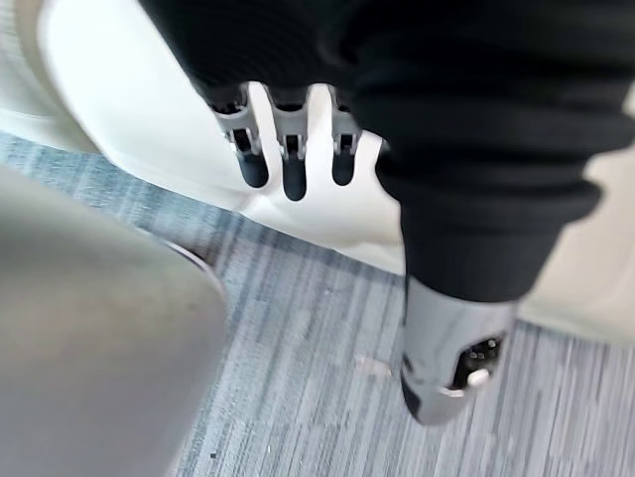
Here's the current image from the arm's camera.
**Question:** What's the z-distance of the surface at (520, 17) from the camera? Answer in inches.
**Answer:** Somewhere near 1.6in.

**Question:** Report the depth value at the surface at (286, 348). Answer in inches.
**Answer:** The depth is 26.5in.

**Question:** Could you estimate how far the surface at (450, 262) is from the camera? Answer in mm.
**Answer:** The surface at (450, 262) sits about 62mm away.

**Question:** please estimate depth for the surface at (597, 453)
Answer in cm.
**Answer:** Somewhere near 129.4cm.

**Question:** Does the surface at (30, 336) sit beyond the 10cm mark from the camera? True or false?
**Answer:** true

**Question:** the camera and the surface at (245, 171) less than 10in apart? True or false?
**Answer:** true

